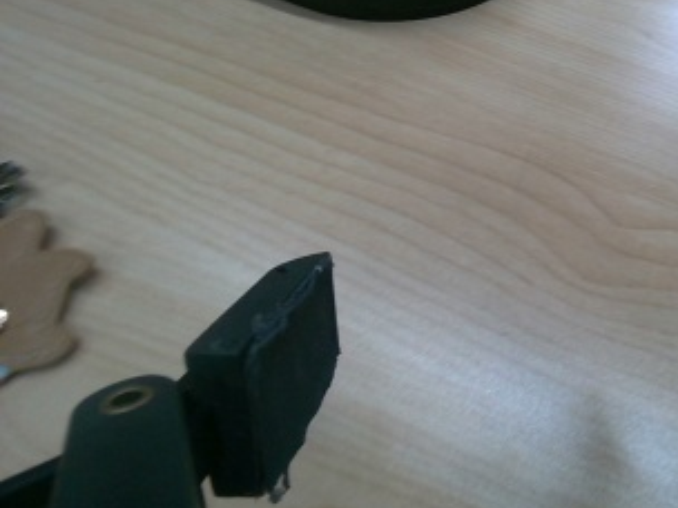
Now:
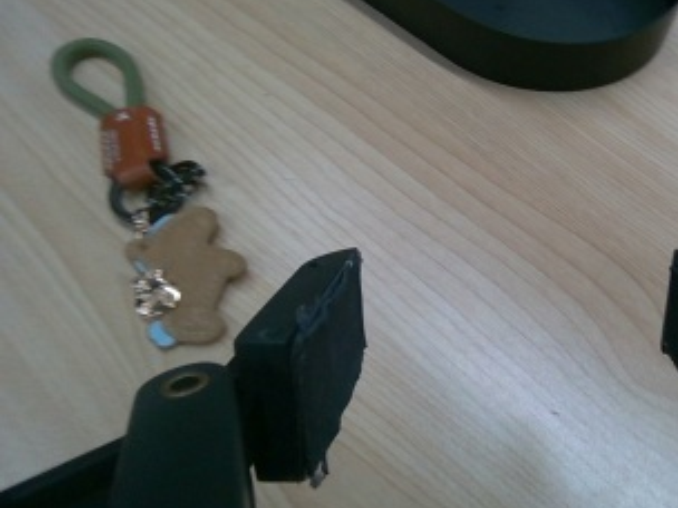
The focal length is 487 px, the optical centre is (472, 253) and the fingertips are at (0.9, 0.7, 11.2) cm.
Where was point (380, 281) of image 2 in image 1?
[266, 243]
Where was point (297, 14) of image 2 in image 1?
out of view
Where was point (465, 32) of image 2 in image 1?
out of view
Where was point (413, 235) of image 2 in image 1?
[301, 187]
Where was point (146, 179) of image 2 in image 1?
out of view
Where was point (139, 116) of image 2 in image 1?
out of view
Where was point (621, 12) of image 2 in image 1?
out of view
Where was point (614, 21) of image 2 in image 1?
out of view
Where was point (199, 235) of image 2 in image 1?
[26, 241]
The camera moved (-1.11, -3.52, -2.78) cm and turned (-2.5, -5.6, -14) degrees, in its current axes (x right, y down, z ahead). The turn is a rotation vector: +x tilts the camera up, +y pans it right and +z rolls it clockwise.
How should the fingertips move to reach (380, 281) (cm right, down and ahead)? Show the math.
Match in image 1: (266, 243)
Lens distortion: small
Without the rotation = (266, 243) rotated by (2.5, 5.6, 14) degrees = (330, 180)
Disparity in y = 180 - 281 = -101 px
Pixels from centre = 180 - 253 = -73 px
Depth = (focal length * move down - pixels from centre * move ahead) / disparity = (487 * (-3.52) - (-73) * (-2.78)) / (-101) = (-1714.24 - 202.94) / (-101) = -1917.18 / (-101) = 19.0 cm
Right of the camera = (x - centre x) * depth / focal length = (380 - 472) * 19.0 / 487 = -3.6 cm
Down from the camera = (y - centre y) * depth / focal length = (281 - 253) * 19.0 / 487 = 1.1 cm
From the fingertips = (right, down, depth) - fingertips = (-3.6, 1.1, 19.0) - (0.9, 0.7, 11.2) = (-4.5, 0.4, 7.8) cm
Between the fingers? no
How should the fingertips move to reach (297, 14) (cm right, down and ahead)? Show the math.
Match in image 1: out of view, so can't triangulate
Depth ≈ 26.4 cm
Right of the camera = (x - centre x) * depth / focal length = (297 - 472) * 26.4 / 487 = -9.5 cm
Down from the camera = (y - centre y) * depth / focal length = (14 - 253) * 26.4 / 487 = -13.0 cm
From the fingertips = (right, down, depth) - fingertips = (-9.5, -13.0, 26.4) - (0.9, 0.7, 11.2) = (-10.4, -13.7, 15.2) cm
Between the fingers? no
